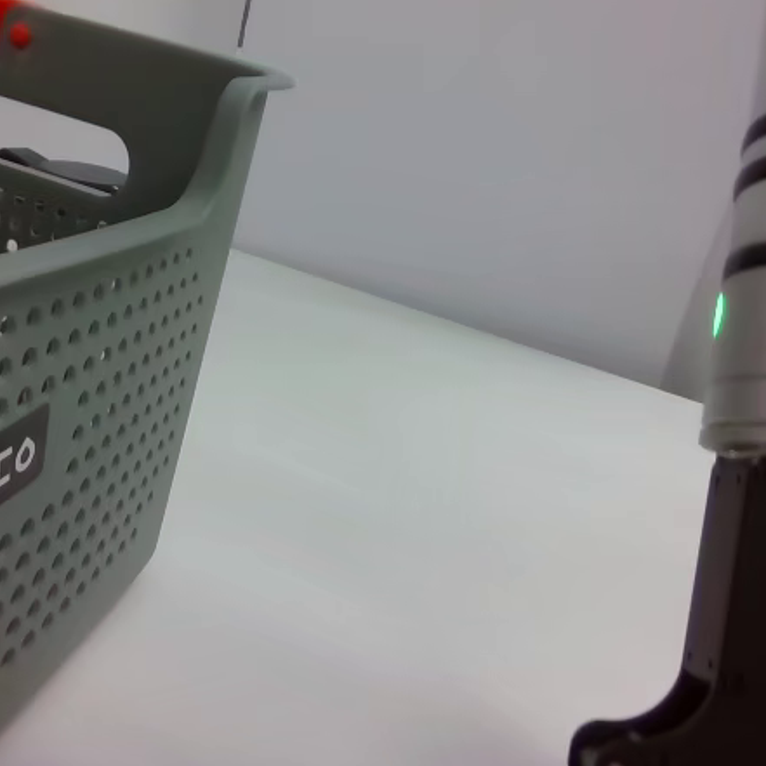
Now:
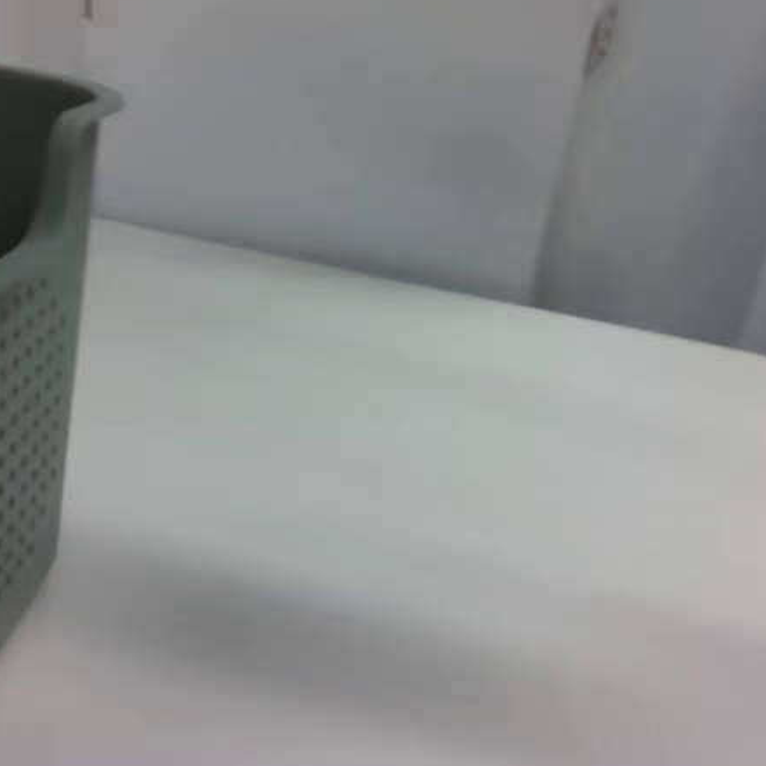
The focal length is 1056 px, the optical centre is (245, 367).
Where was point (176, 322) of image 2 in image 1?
[291, 349]
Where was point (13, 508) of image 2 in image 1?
[125, 483]
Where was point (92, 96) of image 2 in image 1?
[262, 73]
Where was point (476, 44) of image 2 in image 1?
[635, 108]
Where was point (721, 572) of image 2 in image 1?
out of view
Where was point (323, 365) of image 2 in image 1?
[440, 411]
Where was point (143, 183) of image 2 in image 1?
[271, 215]
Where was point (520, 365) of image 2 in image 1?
[649, 440]
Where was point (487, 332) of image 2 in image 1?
[614, 403]
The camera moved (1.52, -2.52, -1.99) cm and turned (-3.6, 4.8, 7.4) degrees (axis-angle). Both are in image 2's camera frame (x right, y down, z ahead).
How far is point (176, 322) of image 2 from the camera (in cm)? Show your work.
In image 1: (291, 349)
Lens distortion: small
Corrected for the turn = (291, 349) rotated by (3.6, -4.8, -7.4) degrees = (196, 283)
Shift in y = 283 - 322 = -39 px
Pixels from centre = 283 - 367 = -84 px
Depth = (focal length * move down - pixels from centre * move ahead) / shift = (1056 * (-2.52) - (-84) * (-1.99)) / (-39) = (-2661.12 - 167.16) / (-39) = -2828.28 / (-39) = 72.5 cm
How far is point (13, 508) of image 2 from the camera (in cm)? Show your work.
In image 1: (125, 483)
Lens distortion: small
Corrected for the turn = (125, 483) rotated by (3.6, -4.8, -7.4) degrees = (47, 438)
Shift in y = 438 - 508 = -70 px
Pixels from centre = 438 - 367 = 71 px
Depth = (focal length * move down - pixels from centre * move ahead) / shift = (1056 * (-2.52) - 71 * (-1.99)) / (-70) = (-2661.12 - (-141.29)) / (-70) = -2519.83 / (-70) = 36.0 cm
